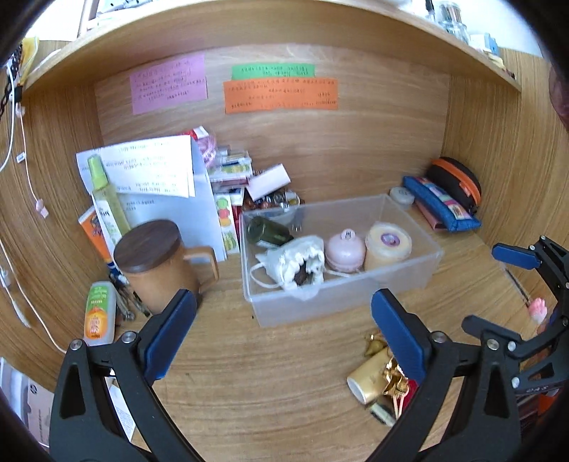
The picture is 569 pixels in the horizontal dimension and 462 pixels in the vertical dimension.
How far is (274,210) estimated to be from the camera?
331mm

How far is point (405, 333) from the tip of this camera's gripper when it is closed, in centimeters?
7.7

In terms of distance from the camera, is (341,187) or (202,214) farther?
(341,187)

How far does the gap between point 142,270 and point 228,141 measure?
276 millimetres

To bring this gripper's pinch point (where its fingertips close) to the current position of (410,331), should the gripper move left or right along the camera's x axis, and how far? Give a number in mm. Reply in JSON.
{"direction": "right", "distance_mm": 50}

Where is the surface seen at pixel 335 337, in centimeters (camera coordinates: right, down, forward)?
(6.0, 12.9, 23.6)

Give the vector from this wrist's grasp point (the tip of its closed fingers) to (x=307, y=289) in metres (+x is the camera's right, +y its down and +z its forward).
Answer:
(0.022, 0.023, 0.080)

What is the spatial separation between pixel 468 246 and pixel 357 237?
0.943 ft

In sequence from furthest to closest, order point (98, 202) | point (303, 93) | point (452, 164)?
1. point (452, 164)
2. point (303, 93)
3. point (98, 202)

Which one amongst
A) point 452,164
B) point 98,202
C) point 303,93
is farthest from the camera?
point 452,164

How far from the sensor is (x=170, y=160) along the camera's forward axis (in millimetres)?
209

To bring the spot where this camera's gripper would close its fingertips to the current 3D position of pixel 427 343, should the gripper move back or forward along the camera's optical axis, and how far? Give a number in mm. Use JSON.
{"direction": "back", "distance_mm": 70}

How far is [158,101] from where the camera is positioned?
28.9cm

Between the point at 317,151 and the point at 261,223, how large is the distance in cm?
20.9

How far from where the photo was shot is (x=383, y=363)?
17.8 cm

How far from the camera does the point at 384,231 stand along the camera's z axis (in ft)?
0.947

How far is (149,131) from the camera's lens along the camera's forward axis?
0.316 metres

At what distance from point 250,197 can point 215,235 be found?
0.306ft

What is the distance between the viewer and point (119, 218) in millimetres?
244

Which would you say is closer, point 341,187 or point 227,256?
point 227,256

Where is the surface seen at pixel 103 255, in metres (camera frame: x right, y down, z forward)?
(-0.310, 0.043, 0.276)

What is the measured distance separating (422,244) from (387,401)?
214mm

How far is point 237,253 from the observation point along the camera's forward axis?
0.363 metres

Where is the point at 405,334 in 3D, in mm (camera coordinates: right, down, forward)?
(48, 42, 71)

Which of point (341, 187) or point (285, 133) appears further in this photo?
point (341, 187)

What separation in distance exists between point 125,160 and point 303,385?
1.086ft

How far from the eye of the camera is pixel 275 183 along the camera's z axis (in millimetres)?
355
